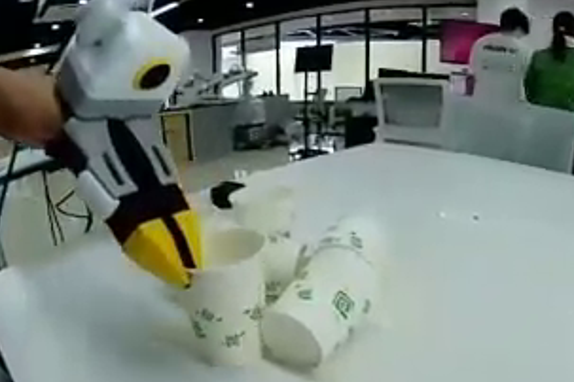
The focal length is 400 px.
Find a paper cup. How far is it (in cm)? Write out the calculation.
Position in the image: (222, 301)
Endpoints: (180, 296), (262, 296)
Size in the image = 262 - 180 = 82 px
Actual size ≈ 5.5 cm
Distance from the camera = focal length · actual size / size in the image = 400 · 5.5 / 82 = 26.8 cm
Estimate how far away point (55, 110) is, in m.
0.215
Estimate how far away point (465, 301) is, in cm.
32.5
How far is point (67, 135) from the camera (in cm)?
21.4
